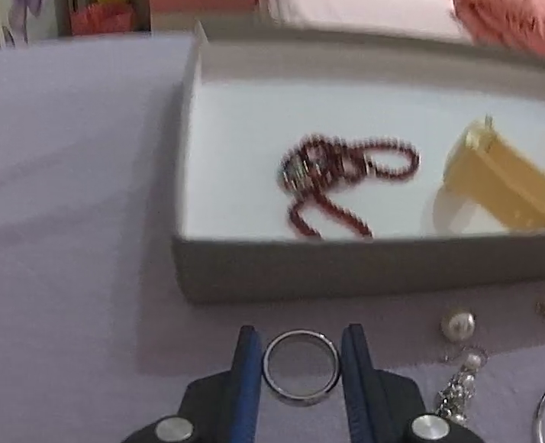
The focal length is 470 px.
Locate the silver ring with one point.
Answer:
(301,366)

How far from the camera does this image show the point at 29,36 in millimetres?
1476

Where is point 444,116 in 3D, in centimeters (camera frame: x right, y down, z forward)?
(11.5, -7.1, 29.6)

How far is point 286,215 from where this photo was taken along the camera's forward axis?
0.214 metres

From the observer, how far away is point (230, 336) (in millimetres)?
168

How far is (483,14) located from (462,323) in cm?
142.8

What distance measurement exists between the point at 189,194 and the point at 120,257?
4.7 cm

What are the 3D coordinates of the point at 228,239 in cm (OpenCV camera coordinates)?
(-1.4, 0.6, 15.4)

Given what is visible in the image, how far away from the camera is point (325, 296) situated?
181 mm

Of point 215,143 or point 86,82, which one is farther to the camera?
point 86,82

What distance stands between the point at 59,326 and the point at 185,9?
5.988ft

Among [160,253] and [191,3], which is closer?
[160,253]

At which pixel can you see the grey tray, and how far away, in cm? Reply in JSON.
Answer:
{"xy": [458, 263], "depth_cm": 17.3}

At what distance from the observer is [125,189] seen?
224 mm

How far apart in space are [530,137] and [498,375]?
19.9cm

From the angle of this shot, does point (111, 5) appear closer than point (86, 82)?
No

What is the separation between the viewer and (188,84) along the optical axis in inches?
9.84

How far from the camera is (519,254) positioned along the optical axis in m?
0.175

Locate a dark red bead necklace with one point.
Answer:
(340,177)

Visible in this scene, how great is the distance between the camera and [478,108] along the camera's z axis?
0.310 meters
